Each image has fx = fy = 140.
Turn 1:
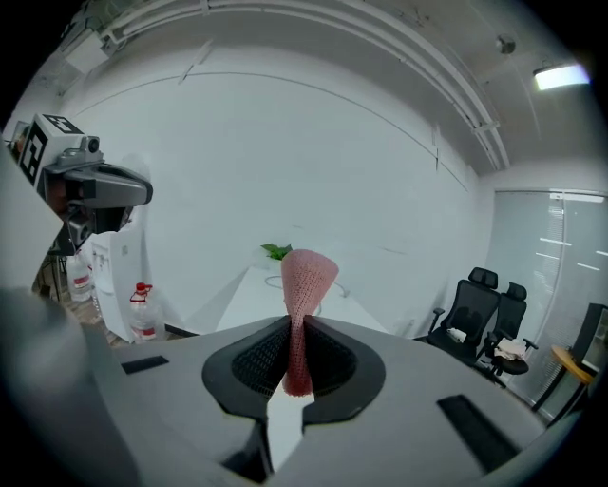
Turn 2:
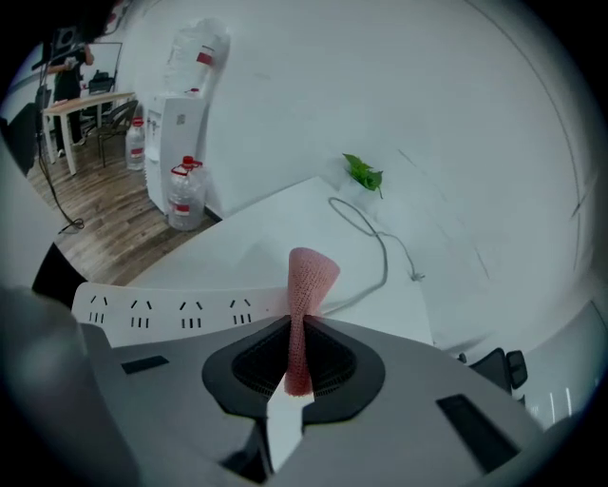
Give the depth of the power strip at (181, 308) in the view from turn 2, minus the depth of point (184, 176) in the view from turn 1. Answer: -24.1 inches
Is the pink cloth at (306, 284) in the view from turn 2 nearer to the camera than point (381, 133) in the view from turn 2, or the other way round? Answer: The pink cloth at (306, 284) in the view from turn 2
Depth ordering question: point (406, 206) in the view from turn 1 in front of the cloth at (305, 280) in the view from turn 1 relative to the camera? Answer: No
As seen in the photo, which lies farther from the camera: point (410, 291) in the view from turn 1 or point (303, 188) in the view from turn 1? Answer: Point (410, 291) in the view from turn 1
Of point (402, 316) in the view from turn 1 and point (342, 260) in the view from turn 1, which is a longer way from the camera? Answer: Point (402, 316) in the view from turn 1
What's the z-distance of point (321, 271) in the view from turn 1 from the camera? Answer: 5.1 inches
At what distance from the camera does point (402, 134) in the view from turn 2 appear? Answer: 16.9 inches
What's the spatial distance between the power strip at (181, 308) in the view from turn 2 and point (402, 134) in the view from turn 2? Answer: 31.0 inches
